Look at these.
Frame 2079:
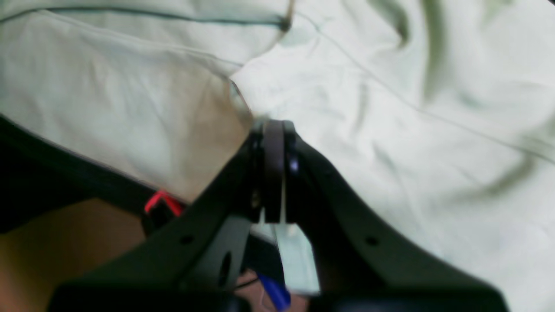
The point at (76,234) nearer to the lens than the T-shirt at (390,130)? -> no
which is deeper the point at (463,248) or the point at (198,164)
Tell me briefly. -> The more distant is the point at (198,164).
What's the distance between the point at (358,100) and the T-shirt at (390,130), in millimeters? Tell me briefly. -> Estimated: 28 millimetres.
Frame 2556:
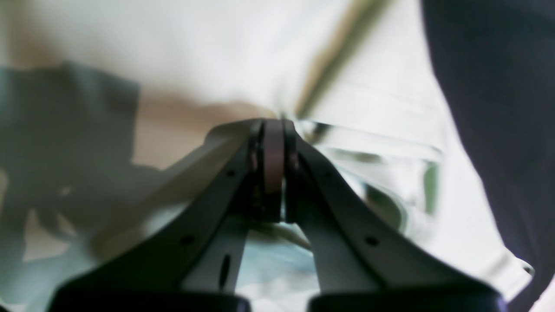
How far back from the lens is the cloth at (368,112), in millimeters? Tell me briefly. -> Maybe 128 millimetres.
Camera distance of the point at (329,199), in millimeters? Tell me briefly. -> Depth: 71 millimetres.
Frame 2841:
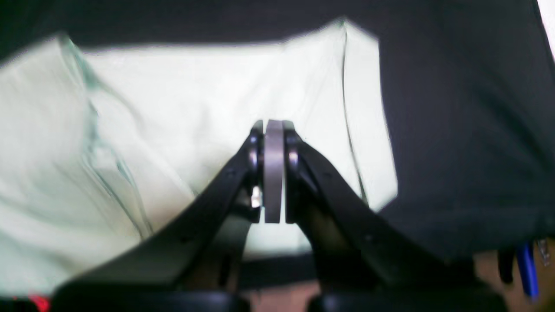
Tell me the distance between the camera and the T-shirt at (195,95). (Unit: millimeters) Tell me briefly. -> The T-shirt at (195,95) sits about 222 millimetres away.
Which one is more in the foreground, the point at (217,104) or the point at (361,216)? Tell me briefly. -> The point at (361,216) is nearer the lens.
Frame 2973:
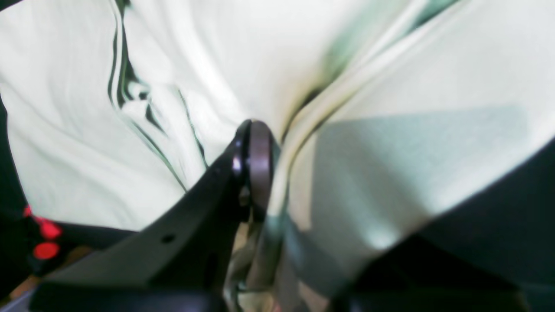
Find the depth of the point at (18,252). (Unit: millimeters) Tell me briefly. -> 273 millimetres, roughly.
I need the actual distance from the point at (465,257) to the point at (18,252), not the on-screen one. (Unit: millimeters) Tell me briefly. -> ~448 millimetres
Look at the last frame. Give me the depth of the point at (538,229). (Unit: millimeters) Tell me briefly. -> Close to 144 millimetres.
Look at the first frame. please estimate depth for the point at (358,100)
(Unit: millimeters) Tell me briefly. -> The depth is 149 millimetres.
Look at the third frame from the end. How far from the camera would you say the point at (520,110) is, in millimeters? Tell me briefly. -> Looks like 193 millimetres.
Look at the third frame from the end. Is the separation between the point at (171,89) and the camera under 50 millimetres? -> no
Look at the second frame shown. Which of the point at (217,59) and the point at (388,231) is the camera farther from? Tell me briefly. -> Probably the point at (217,59).
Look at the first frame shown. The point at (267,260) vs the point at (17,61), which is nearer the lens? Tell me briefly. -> The point at (267,260) is the nearer one.
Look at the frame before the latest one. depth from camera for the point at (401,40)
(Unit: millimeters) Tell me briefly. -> Looks like 244 millimetres.
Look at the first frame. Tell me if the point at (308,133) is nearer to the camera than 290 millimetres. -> yes
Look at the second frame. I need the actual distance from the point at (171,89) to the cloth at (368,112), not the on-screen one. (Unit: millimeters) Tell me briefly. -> It's about 98 millimetres.
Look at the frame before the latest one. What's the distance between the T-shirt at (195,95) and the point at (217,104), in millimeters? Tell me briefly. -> 22 millimetres
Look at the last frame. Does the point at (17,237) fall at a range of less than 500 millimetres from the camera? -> yes
